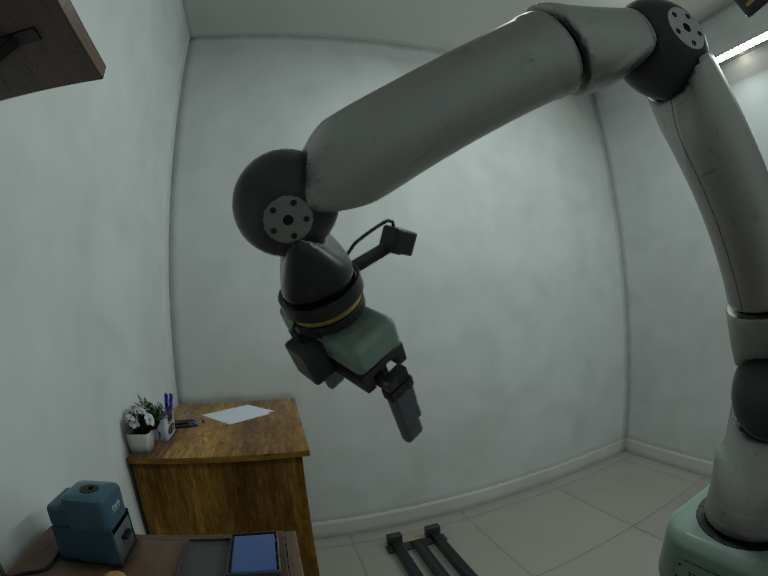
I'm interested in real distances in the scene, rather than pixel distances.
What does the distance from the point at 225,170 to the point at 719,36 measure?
107.08 inches

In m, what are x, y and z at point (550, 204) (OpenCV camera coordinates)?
(0.981, -0.492, 2.156)

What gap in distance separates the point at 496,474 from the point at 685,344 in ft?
4.401

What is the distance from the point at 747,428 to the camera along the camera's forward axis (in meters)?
0.280

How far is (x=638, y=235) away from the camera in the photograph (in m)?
2.157

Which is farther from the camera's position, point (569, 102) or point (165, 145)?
point (569, 102)

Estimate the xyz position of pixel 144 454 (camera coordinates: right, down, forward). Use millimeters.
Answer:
(-674, 469, 904)

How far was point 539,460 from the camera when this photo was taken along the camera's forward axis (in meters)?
2.036

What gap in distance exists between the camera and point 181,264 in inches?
62.59

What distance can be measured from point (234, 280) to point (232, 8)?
1.336 meters

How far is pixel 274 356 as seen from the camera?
1.682 m

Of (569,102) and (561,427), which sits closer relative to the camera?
(561,427)

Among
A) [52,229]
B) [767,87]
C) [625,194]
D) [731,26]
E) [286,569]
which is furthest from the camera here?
[625,194]

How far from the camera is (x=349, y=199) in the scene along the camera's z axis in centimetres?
24.9

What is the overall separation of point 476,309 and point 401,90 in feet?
5.933

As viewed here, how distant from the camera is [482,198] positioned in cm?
202.3

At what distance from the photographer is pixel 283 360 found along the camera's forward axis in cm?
169.2

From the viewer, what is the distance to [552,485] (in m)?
1.991

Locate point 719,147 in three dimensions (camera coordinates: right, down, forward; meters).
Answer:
(0.280, -0.117, 0.232)

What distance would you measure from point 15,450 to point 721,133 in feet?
3.188

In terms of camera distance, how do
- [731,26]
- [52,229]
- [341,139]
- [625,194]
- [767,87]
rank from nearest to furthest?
[341,139]
[52,229]
[767,87]
[731,26]
[625,194]

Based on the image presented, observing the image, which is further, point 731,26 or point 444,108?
point 731,26

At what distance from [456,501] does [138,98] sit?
229.3 cm
